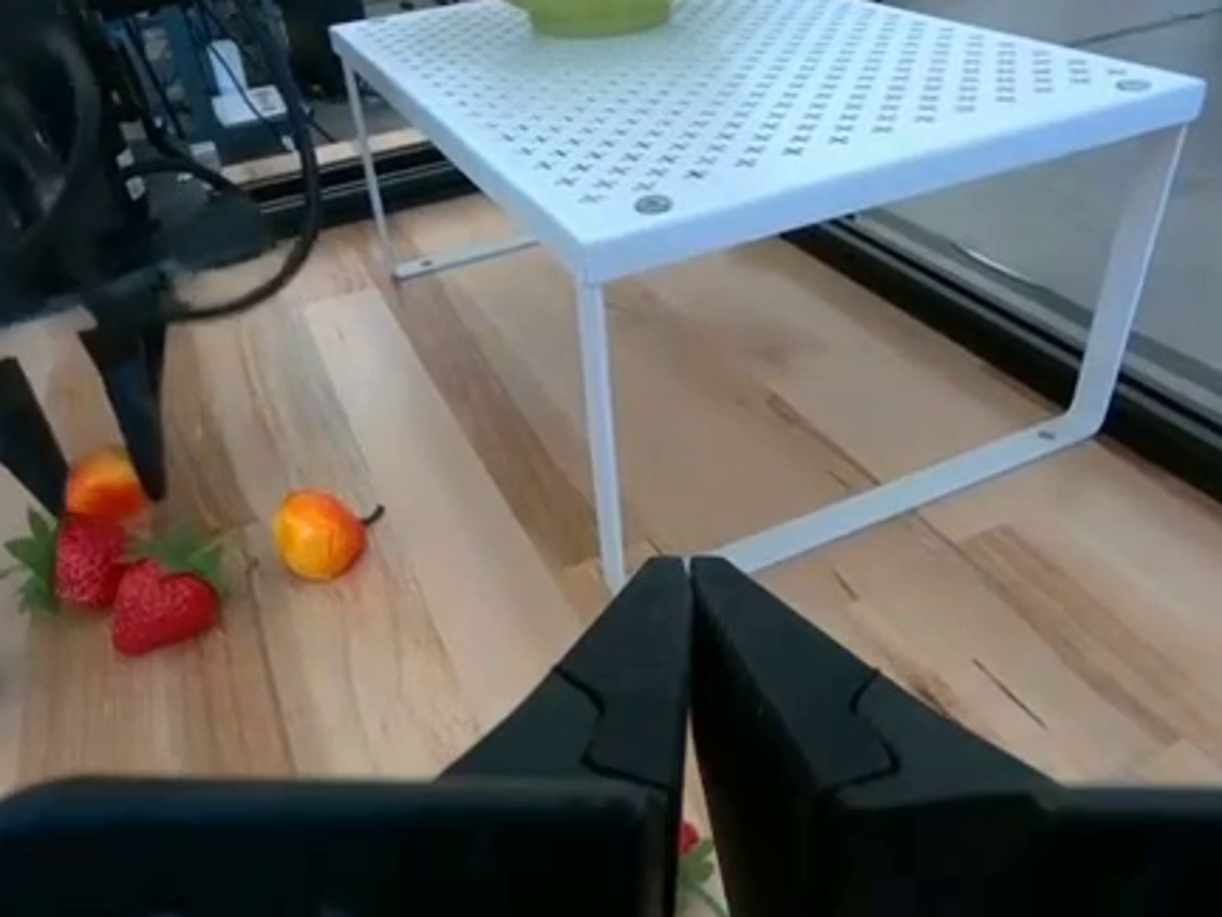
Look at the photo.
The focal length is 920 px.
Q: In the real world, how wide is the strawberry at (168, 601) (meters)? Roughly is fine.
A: 0.03m
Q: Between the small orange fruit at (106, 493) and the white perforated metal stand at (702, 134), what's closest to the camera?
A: The white perforated metal stand
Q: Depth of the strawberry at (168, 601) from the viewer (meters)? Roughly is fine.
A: 0.30m
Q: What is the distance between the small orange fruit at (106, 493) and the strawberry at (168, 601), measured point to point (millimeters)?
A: 71mm
